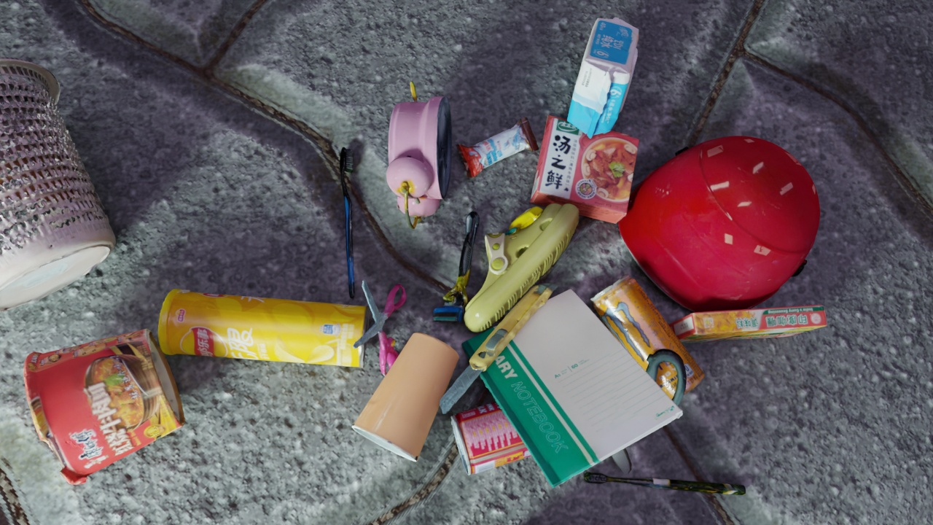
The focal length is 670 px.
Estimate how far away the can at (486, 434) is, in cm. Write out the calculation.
Opposite edges: (459, 454), (519, 435)
Physical size ≈ 6.8 cm
Size in pixels = √((519 - 459)² + (454 - 435)²) = 63 px
Distance from the camera = focal length × physical size / size in pixels = 670 × 6.8 / 63 = 72.3 cm
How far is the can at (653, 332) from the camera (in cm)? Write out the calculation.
Opposite edges: (607, 286), (687, 392)
Physical size ≈ 15.2 cm
Size in pixels = √((687 - 607)² + (392 - 286)²) = 133 px
Distance from the camera = focal length × physical size / size in pixels = 670 × 15.2 / 133 = 76.6 cm
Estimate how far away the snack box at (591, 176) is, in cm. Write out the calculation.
Opposite edges: (538, 157), (632, 180)
Physical size ≈ 12.0 cm
Size in pixels = √((632 - 538)² + (180 - 157)²) = 97 px
Distance from the camera = focal length × physical size / size in pixels = 670 × 12.0 / 97 = 82.9 cm
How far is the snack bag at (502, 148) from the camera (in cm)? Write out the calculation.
Opposite edges: (463, 162), (533, 133)
Physical size ≈ 9.4 cm
Size in pixels = √((533 - 463)² + (162 - 133)²) = 76 px
Distance from the camera = focal length × physical size / size in pixels = 670 × 9.4 / 76 = 82.9 cm
